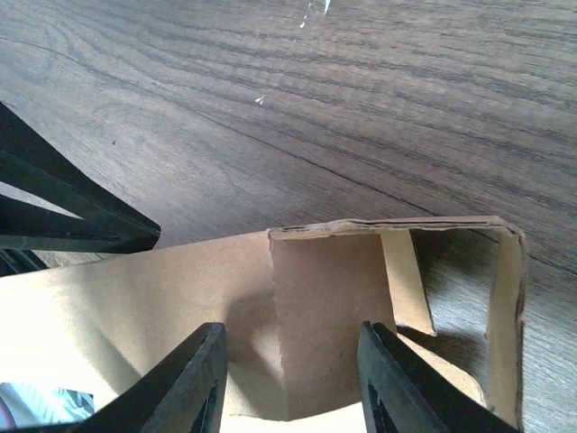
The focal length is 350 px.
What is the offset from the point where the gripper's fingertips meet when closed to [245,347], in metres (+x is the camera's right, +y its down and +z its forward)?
(-0.013, 0.001, 0.000)

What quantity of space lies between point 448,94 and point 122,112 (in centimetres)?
23.2

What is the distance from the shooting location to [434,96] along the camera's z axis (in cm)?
16.1

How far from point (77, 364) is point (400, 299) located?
0.139m

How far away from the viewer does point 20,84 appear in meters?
0.350

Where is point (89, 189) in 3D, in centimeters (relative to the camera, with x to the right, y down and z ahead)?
(-6.7, -0.9, 11.8)

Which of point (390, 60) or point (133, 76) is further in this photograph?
point (133, 76)

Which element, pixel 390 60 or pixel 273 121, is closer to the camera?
pixel 390 60

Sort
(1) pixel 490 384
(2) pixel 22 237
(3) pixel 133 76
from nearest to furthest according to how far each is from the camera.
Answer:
(2) pixel 22 237 → (1) pixel 490 384 → (3) pixel 133 76

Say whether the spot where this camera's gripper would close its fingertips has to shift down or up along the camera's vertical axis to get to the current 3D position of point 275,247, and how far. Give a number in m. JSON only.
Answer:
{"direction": "up", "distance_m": 0.026}

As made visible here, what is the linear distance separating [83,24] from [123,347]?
298 mm

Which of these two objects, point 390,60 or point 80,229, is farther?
point 390,60

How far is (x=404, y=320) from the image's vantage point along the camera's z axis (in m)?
0.166

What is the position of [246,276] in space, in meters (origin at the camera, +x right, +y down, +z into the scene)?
(-0.011, 0.016, 0.095)

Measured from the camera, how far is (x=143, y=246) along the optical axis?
0.471ft

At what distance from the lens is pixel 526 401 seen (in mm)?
144

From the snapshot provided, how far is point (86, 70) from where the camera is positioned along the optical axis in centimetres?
29.5

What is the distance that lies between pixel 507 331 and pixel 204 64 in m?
0.225

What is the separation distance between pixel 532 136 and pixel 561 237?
0.042 metres

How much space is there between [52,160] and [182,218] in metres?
0.131

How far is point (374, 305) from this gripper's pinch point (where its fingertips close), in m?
0.027

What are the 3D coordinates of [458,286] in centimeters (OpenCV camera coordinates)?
(7.7, 3.1, 15.6)

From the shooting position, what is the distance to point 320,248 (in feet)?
0.323

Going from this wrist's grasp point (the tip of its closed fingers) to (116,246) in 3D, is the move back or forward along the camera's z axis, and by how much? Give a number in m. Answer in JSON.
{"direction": "forward", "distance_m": 0.046}

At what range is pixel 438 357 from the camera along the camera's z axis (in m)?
0.159

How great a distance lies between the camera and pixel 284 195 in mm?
201

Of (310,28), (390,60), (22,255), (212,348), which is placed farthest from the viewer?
(22,255)
